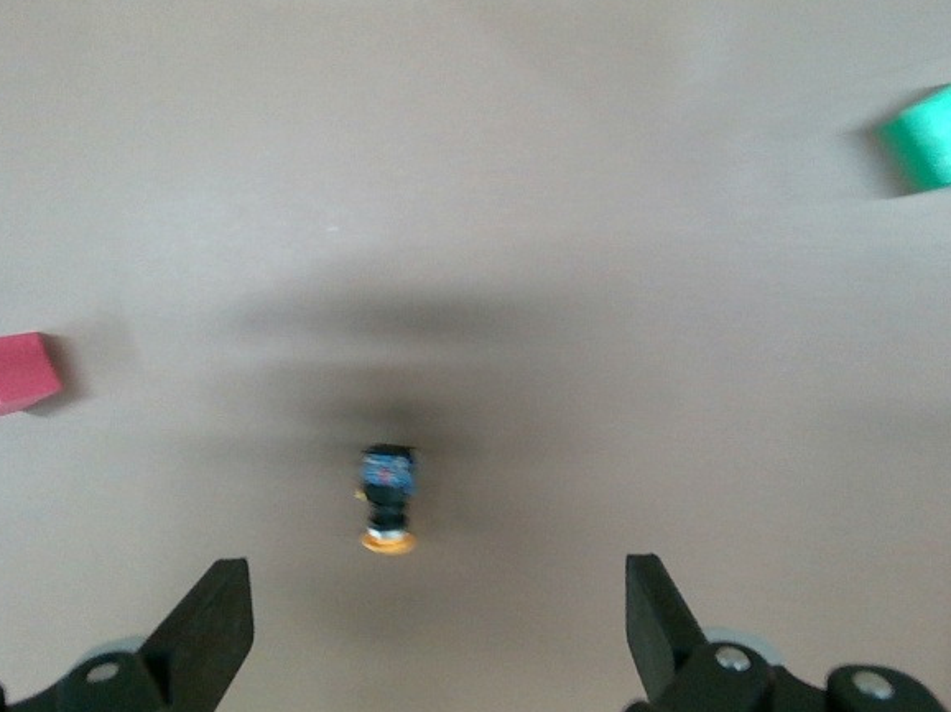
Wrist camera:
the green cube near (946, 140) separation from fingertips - 14.0 inches
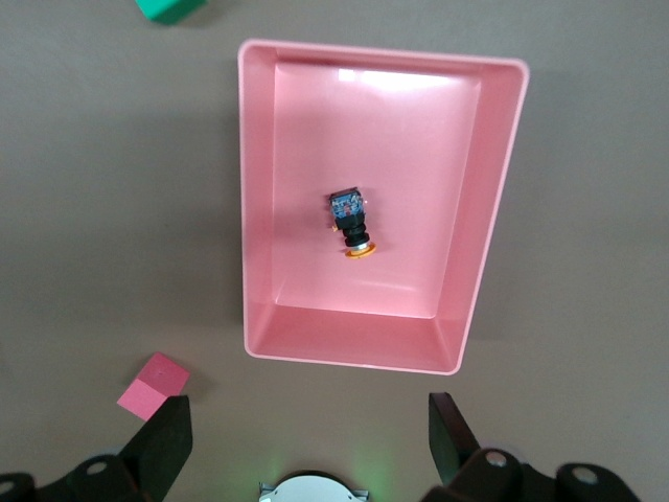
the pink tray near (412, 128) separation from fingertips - 13.9 inches
